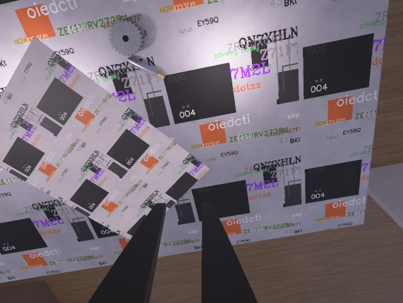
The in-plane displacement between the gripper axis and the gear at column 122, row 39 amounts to 8.6 centimeters to the left and 7.0 centimeters up.
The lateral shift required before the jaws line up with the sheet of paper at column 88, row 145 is 16.4 centimeters to the left.
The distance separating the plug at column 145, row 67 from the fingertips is 25.7 centimeters.
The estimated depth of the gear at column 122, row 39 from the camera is 31.8 centimeters.
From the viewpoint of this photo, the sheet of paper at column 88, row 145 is 40.3 centimeters away.
